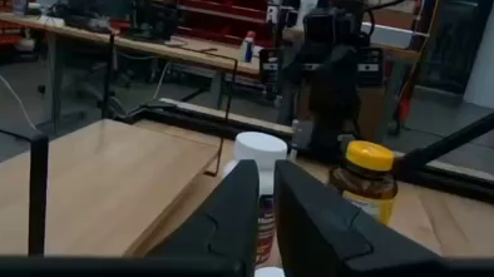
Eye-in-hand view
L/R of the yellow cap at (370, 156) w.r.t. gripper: right
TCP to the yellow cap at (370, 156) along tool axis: 27.2 cm
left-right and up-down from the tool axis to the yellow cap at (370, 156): 12.5 cm right; 12.5 cm down
